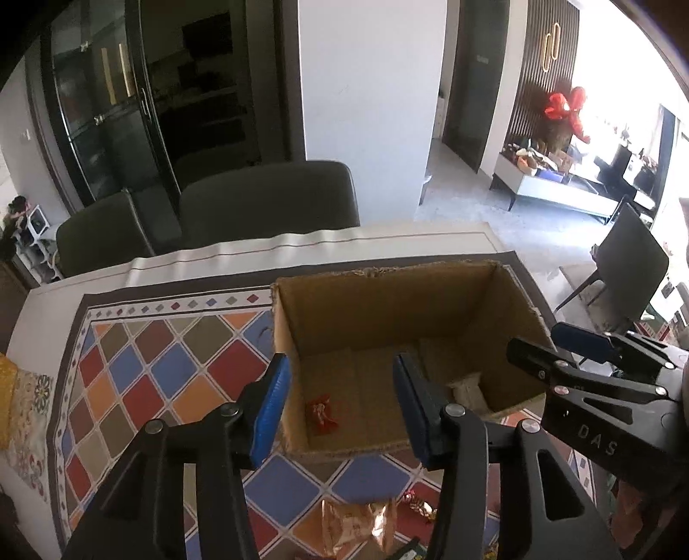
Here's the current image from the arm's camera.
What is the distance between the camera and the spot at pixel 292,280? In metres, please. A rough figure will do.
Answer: ~0.22 metres
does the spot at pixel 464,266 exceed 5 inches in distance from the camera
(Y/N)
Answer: Y
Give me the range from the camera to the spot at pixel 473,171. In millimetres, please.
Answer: ~2296 millimetres
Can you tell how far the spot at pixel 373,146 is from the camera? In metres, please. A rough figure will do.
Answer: ~1.08 metres
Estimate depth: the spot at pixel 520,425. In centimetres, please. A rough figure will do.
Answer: ~6 centimetres
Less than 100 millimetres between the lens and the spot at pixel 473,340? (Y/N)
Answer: N
